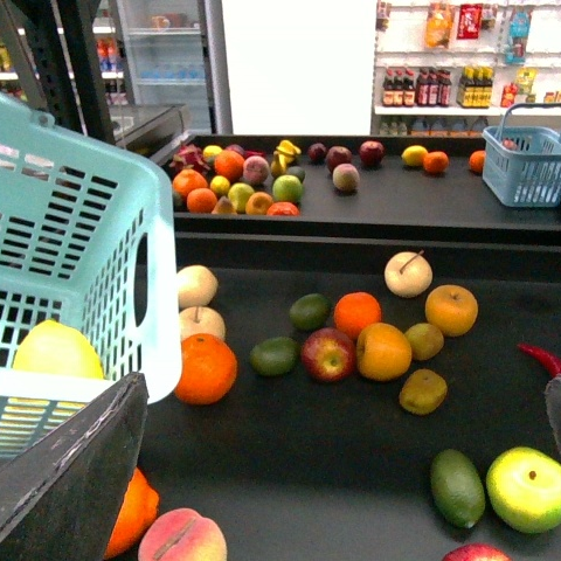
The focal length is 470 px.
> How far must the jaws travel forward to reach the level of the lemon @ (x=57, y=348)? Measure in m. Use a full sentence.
Measured along the approach axis, the fingertips are short of the lemon @ (x=57, y=348) by 0.255 m.
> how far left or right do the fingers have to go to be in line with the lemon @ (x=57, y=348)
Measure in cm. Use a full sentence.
The lateral shift required before the jaws line up with the lemon @ (x=57, y=348) is 23.1 cm to the left.
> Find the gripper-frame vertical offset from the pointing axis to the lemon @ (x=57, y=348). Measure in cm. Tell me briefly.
Move the gripper 18.8 cm down.
